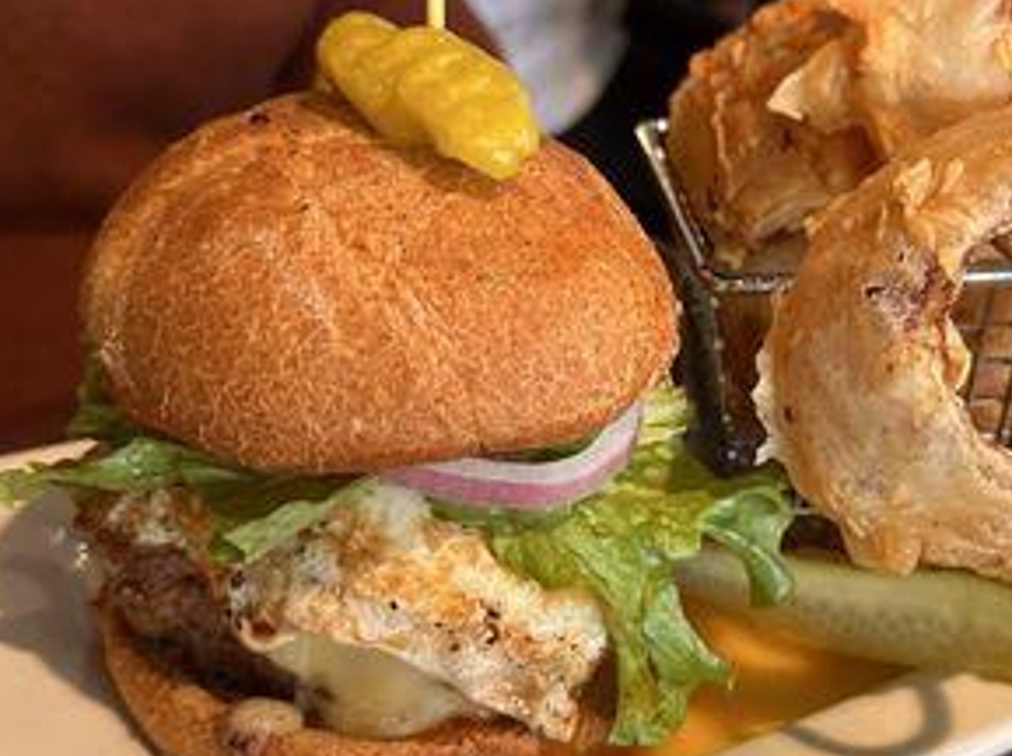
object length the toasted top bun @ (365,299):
4.3 inches
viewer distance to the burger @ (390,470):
16.9 inches
